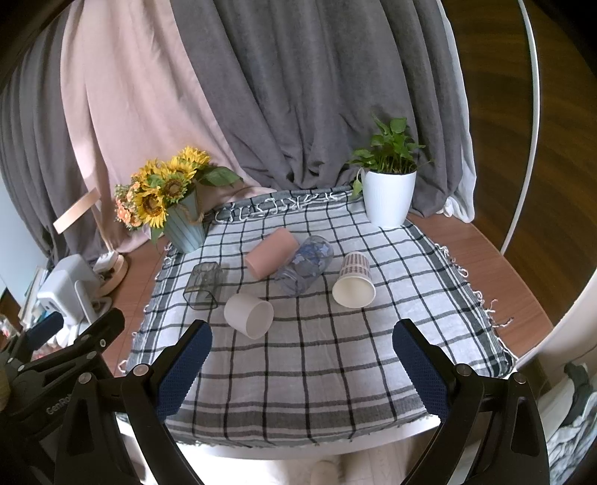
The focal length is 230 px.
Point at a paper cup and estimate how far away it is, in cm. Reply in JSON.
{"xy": [354, 280], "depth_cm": 36.4}
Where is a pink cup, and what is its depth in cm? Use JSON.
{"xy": [271, 252], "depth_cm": 46.8}
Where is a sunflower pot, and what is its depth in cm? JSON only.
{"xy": [184, 228], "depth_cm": 54.8}
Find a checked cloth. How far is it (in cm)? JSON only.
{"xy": [317, 358], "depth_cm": 33.3}
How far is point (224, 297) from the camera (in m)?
0.456
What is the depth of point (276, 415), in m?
0.268
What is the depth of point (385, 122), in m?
0.496
